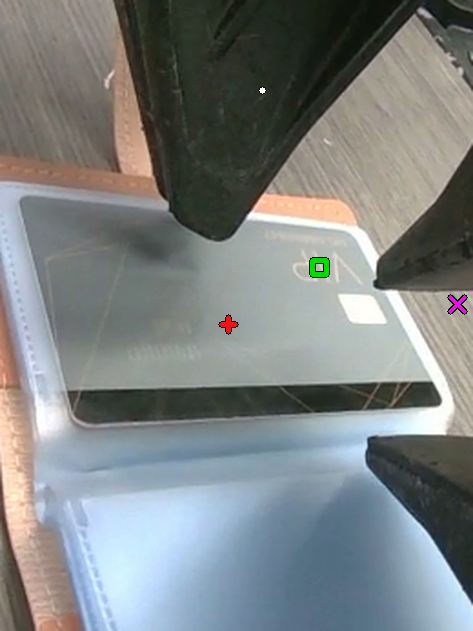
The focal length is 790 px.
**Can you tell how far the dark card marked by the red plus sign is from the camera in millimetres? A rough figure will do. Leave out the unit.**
160

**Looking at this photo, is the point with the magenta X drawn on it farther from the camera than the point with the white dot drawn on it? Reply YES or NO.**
YES

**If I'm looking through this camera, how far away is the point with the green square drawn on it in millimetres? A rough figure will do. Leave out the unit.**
185

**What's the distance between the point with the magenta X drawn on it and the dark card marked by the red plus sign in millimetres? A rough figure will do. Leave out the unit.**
93

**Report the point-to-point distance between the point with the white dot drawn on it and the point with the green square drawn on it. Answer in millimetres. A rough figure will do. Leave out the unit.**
50

